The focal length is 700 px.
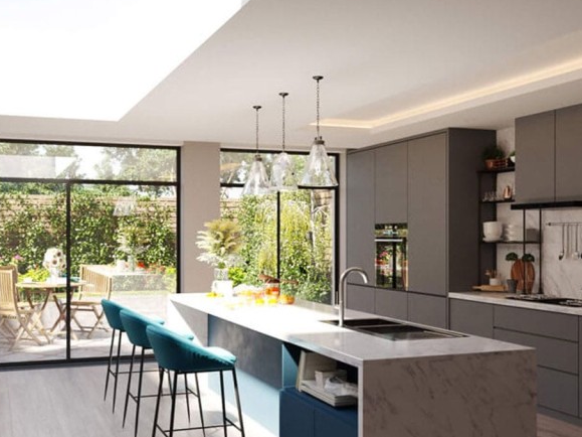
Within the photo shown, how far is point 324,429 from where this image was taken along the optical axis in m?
3.27

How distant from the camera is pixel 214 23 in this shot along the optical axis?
364cm

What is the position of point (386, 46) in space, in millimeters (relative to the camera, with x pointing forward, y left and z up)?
(3975, -525, 948)

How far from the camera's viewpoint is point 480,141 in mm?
6737

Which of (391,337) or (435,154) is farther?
(435,154)

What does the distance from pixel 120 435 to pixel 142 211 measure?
11.0ft

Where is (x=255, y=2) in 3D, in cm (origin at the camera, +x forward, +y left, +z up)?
(318, 16, 96)

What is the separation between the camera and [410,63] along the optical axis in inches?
172

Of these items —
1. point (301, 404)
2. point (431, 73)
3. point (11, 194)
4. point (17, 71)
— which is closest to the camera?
point (301, 404)

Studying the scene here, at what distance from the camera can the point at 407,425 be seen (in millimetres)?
2966

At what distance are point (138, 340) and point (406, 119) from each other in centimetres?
338

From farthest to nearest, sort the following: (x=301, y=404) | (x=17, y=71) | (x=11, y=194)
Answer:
(x=11, y=194), (x=17, y=71), (x=301, y=404)

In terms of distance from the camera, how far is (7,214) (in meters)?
7.16

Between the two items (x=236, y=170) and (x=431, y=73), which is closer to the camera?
(x=431, y=73)

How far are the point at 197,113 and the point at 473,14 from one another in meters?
3.01

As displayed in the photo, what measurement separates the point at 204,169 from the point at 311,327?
4.23 meters

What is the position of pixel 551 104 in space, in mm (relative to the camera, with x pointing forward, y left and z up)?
(5525, -1978, 867)

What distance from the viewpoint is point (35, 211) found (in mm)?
7280

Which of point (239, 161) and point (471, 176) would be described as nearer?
point (471, 176)

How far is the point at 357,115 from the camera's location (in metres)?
6.68

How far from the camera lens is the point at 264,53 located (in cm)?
405

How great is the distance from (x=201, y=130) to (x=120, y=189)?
1.34 meters

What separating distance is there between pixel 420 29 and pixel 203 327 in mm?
3183
